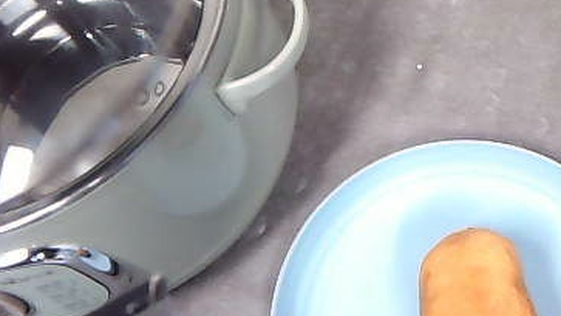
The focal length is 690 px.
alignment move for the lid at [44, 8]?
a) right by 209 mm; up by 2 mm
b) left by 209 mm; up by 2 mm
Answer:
b
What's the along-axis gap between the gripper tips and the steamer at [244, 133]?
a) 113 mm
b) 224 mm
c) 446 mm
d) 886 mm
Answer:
b
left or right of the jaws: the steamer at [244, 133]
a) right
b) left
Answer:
b
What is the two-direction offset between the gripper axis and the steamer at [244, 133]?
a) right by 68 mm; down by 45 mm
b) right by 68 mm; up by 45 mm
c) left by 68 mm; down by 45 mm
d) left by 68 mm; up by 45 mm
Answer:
c
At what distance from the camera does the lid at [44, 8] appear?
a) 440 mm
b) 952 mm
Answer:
a
